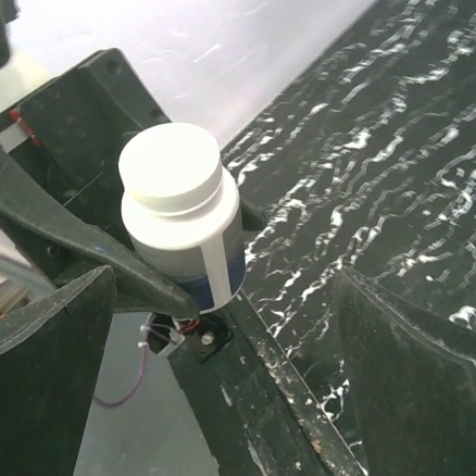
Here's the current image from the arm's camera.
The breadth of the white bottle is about two inches.
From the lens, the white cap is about six inches away.
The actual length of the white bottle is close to three inches.
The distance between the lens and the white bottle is six inches.
